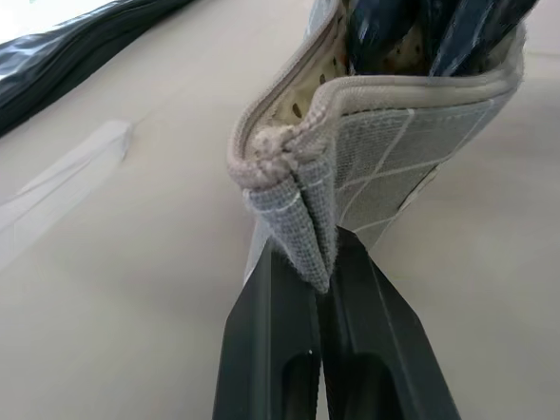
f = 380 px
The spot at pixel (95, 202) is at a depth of 9 in.
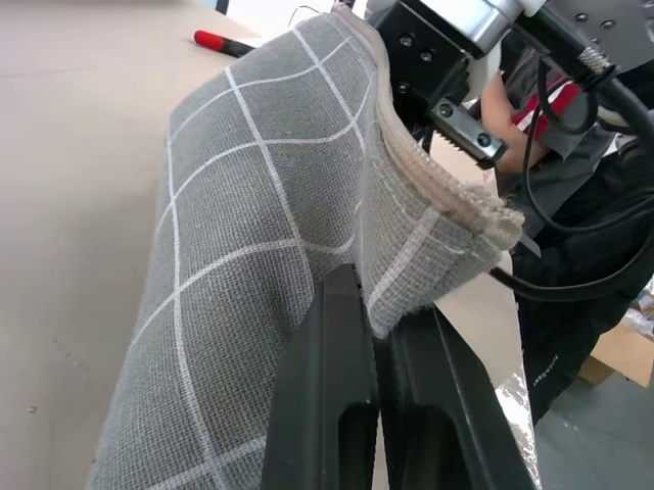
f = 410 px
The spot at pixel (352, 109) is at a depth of 5 in.
